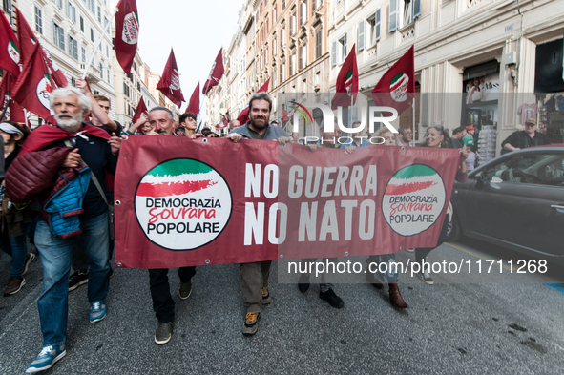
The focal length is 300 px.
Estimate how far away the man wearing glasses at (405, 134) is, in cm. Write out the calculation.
Opposite edges: (406, 125), (406, 146)
Real size ~ 35.9 cm
Size in pixels = 146 - 125 = 21 px
Distance from the camera = focal length * real size / size in pixels = 300 * 35.9 / 21 = 512.9 cm
